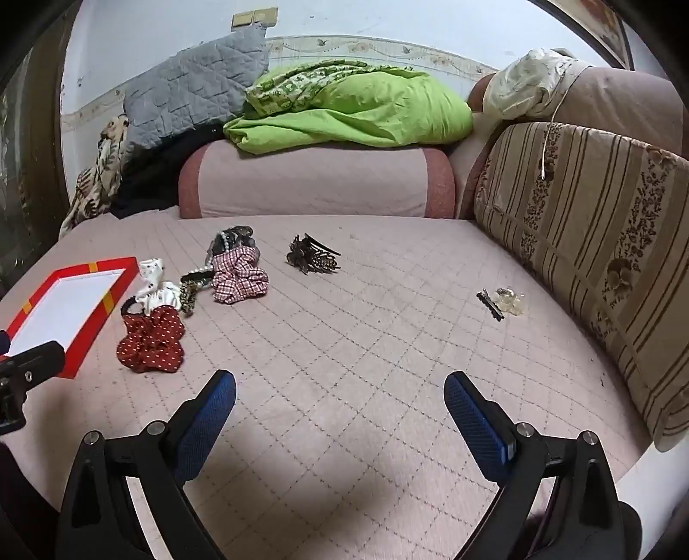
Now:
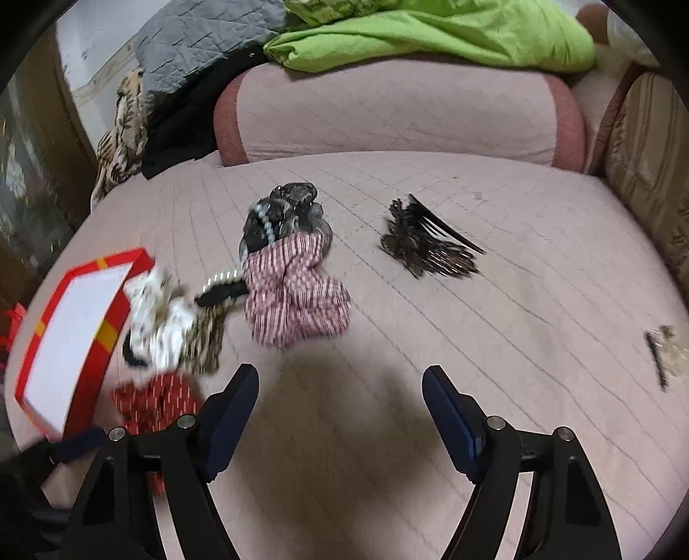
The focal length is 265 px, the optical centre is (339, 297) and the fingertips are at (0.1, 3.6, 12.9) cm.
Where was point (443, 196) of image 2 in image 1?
[328, 237]
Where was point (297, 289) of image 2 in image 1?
[241, 271]
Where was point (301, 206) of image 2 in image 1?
[244, 237]
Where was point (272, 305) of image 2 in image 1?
[228, 278]
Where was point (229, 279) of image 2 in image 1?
[201, 270]
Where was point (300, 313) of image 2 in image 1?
[243, 281]
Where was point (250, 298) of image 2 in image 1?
[216, 276]
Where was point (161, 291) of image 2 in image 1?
[162, 271]
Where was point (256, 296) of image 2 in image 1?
[219, 274]
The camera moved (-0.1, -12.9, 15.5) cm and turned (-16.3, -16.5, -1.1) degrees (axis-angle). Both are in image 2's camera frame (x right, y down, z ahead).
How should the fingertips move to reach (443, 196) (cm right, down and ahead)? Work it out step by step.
Match in image 1: (328, 237)
Lens distortion: too large to triangulate
Depth by eye ~ 28.4 cm
Right of the camera ~ 12.5 cm
Down from the camera ~ -12.1 cm
From the fingertips = (right, down, depth) - fingertips = (12.5, -12.1, 28.4) - (0.1, 3.6, 12.9) = (12.4, -15.7, 15.5) cm
Would closing now pinch that exact spot? no
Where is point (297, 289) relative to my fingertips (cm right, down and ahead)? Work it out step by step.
Match in image 1: (241, 271)
Lens distortion: small
Without the rotation = (241, 271) rotated by (16.3, 16.5, 1.1) degrees = (319, 193)
Disparity in y = 193 - 289 = -96 px
Pixels from centre = 193 - 297 = -104 px
Depth = (focal length * move down - pixels from centre * move ahead) / disparity = (265 * (-12.9) - (-104) * 15.5) / (-96) = (-3418.5 - (-1612)) / (-96) = -1806.5 / (-96) = 18.8 cm
Right of the camera = (x - centre x) * depth / focal length = (297 - 339) * 18.8 / 265 = -3.0 cm
Down from the camera = (y - centre y) * depth / focal length = (289 - 297) * 18.8 / 265 = -0.6 cm
From the fingertips = (right, down, depth) - fingertips = (-3.0, -0.6, 18.8) - (0.1, 3.6, 12.9) = (-3.1, -4.2, 5.9) cm
Would closing now pinch that exact spot? no
